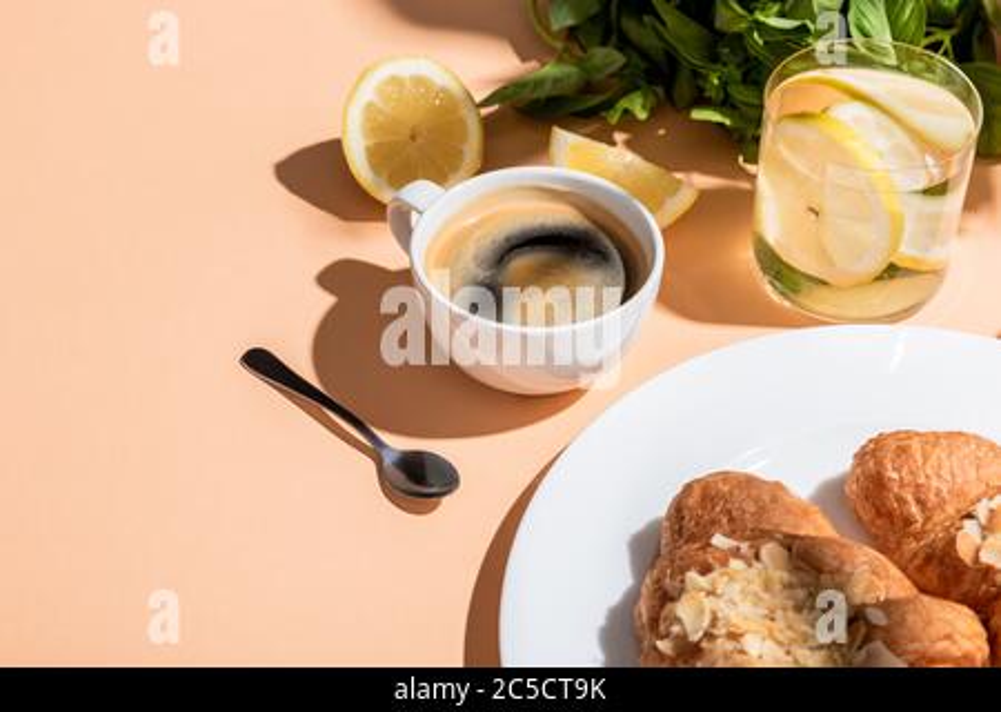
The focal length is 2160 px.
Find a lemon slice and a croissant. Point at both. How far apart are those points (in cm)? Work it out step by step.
Lemon slice: pixel (904, 103), depth ≈ 85.6 cm
Croissant: pixel (786, 592), depth ≈ 72.1 cm
Difference across the image ≈ 19.0 cm
Depth difference = 85.6 - 72.1 = 13.5 cm
Straight-line distance = √(difference across the image² + depth difference²) = √(19.0² + 13.5²) = 23.3 cm
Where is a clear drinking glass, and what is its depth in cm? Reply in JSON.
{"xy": [861, 176], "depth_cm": 81.7}
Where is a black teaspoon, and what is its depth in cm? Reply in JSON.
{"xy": [390, 459], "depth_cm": 82.2}
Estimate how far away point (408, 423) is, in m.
0.84
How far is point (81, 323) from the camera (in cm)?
88.2
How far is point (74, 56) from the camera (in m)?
1.00
